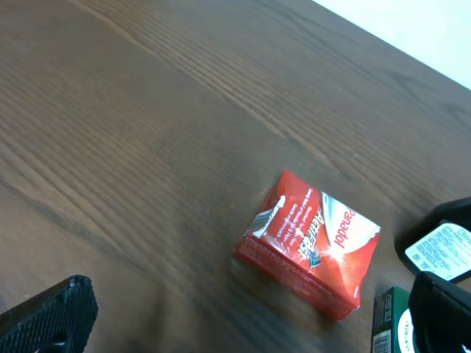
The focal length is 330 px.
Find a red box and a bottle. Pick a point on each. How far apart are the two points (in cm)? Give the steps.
Red box: pixel (309, 240), depth ≈ 21.9 cm
Bottle: pixel (458, 243), depth ≈ 23.2 cm
Gap across the image ≈ 10.7 cm
Depth gap = 23.2 − 21.9 = 1.3 cm
Total distance = √(gap across the image² + depth gap²) = √(10.7² + 1.3²) = 10.8 cm
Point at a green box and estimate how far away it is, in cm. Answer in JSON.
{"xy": [393, 343], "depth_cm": 20.2}
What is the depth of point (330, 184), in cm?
30.5
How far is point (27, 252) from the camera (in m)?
0.197
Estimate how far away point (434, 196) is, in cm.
33.8
